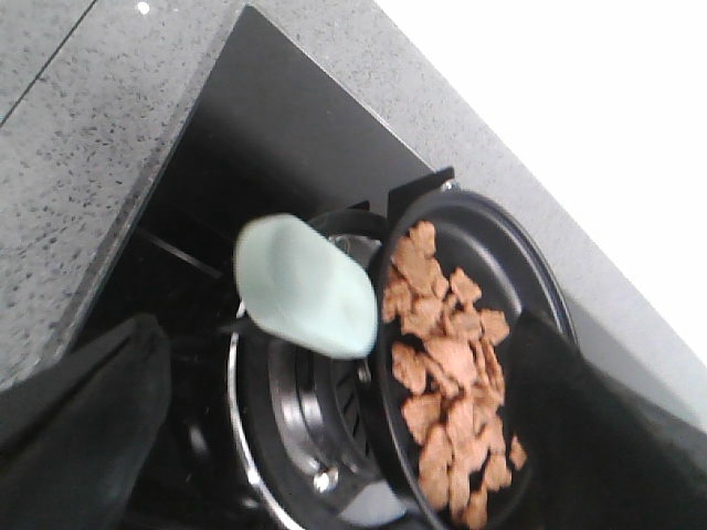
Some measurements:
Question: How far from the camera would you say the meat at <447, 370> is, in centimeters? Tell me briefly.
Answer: Along the camera's viewing axis, the meat at <447, 370> is 24.3 centimeters out.

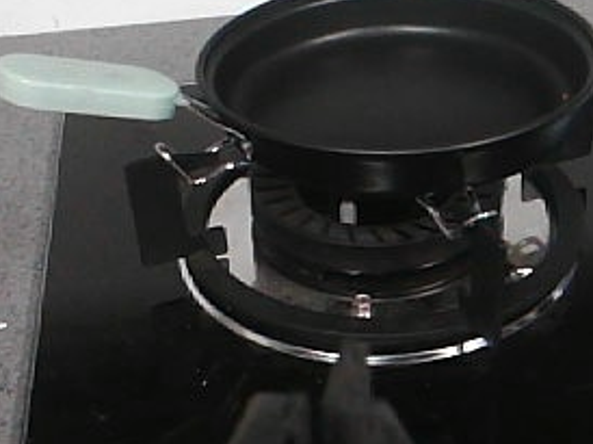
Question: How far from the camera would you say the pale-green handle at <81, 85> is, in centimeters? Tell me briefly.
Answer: Along the camera's viewing axis, the pale-green handle at <81, 85> is 37.4 centimeters out.

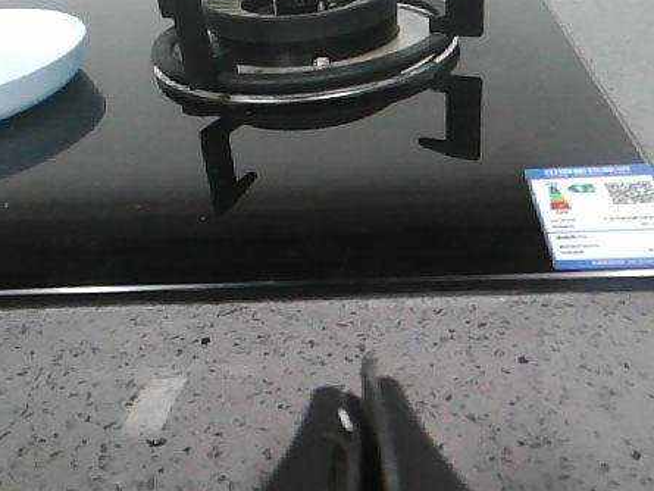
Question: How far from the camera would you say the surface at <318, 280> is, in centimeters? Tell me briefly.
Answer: Along the camera's viewing axis, the surface at <318, 280> is 23.0 centimeters out.

